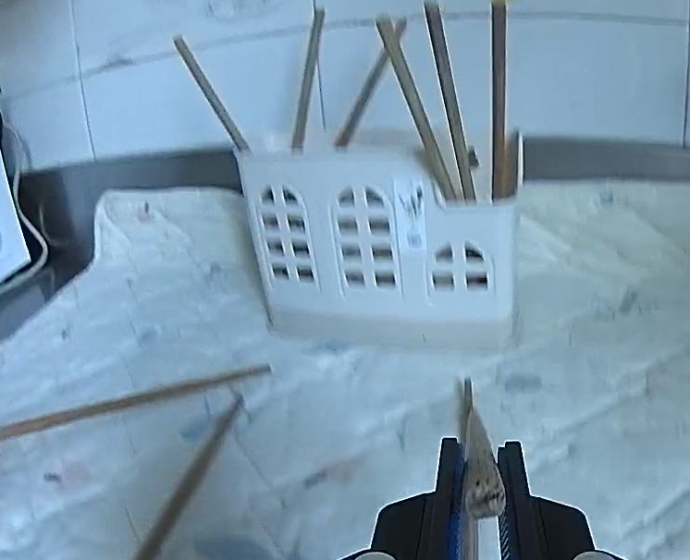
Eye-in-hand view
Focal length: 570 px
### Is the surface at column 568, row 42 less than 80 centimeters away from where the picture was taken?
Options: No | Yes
Yes

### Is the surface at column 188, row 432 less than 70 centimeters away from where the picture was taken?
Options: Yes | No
Yes

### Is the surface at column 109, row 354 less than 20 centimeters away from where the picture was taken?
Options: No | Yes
No

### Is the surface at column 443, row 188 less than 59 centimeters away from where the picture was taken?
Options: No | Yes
Yes

